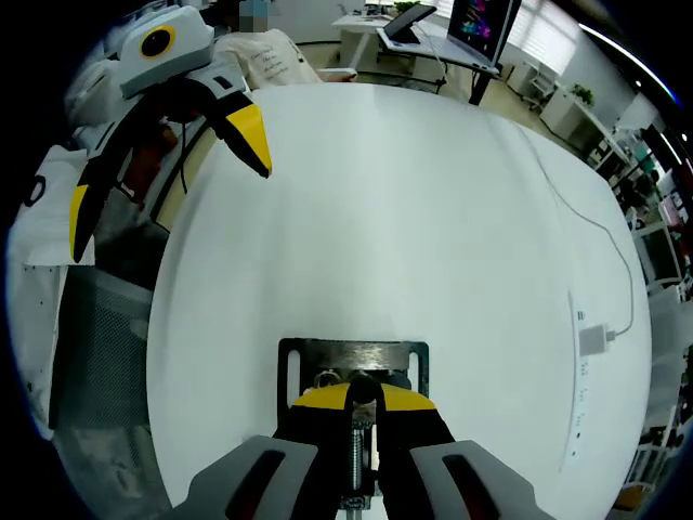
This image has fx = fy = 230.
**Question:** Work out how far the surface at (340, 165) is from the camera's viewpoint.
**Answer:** 0.271 meters

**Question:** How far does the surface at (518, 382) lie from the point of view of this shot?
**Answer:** 0.194 meters

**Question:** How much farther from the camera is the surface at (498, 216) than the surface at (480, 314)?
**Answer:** 0.046 meters

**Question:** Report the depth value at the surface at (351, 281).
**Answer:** 0.221 meters

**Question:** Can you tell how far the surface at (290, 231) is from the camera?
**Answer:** 0.235 meters

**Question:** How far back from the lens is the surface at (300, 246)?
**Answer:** 0.230 meters

